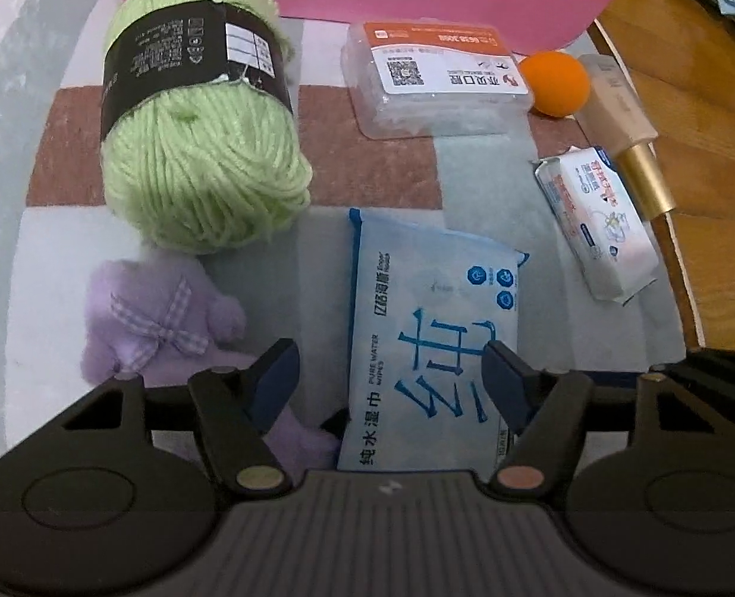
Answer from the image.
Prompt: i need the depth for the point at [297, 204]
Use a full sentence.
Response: The point at [297, 204] lies at roughly 152 mm from the camera.

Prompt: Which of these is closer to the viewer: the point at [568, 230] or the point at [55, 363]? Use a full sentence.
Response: In this photo, of the point at [568, 230] and the point at [55, 363], the one closer to the camera is the point at [55, 363].

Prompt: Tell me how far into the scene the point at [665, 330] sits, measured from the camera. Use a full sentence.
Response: Relative to the camera, the point at [665, 330] sits at a depth of 221 mm.

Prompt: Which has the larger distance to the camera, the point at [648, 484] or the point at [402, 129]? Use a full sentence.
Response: Of the point at [648, 484] and the point at [402, 129], the more remote from the camera is the point at [402, 129].

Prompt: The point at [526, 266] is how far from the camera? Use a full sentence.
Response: Looking through the camera, the point at [526, 266] is about 207 mm away.

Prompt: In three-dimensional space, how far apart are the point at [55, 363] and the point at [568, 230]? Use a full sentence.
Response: The segment joining the point at [55, 363] and the point at [568, 230] has a length of 248 mm.

